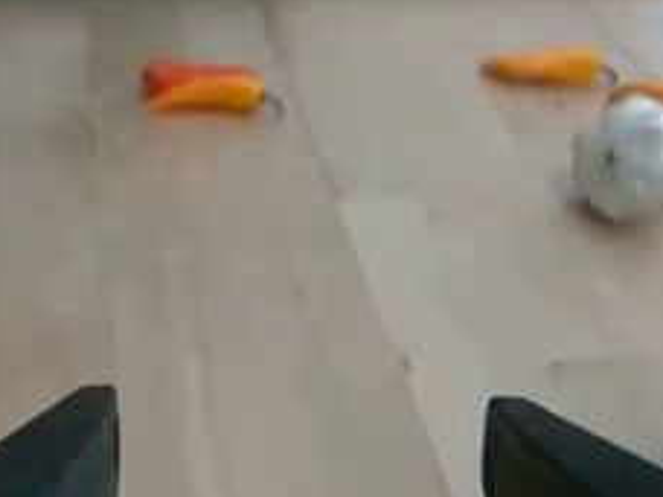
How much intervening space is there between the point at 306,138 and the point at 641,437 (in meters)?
0.19

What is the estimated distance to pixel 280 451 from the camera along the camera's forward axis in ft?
0.94

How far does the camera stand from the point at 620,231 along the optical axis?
0.39m

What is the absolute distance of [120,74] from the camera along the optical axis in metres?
0.45

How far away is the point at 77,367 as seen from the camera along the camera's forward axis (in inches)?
11.94

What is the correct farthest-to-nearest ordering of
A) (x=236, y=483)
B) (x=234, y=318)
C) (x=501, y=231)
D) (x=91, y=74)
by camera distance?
(x=91, y=74) → (x=501, y=231) → (x=234, y=318) → (x=236, y=483)

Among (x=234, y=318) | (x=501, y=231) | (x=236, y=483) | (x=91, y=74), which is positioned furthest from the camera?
(x=91, y=74)

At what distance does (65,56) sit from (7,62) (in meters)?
0.03

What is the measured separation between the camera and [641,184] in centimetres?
37.4

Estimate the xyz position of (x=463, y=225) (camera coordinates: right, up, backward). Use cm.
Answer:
(5.1, 0.9, -38.3)

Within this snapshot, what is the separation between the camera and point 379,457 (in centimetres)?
29.0

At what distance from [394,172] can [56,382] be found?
176 millimetres

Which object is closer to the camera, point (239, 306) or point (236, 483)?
point (236, 483)

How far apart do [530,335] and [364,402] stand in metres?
0.07

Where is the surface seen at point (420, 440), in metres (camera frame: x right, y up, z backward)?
(0.027, -0.060, -0.297)

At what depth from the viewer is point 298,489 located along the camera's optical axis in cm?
27.7

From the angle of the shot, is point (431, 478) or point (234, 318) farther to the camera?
point (234, 318)

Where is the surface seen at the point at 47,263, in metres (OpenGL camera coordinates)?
(-0.106, -0.005, -0.340)

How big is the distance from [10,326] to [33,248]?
4.1 centimetres

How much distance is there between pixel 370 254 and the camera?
14.35 inches

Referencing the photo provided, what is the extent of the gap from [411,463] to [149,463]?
0.261 ft

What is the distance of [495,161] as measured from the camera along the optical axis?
16.62 inches

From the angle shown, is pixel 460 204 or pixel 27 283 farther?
pixel 460 204
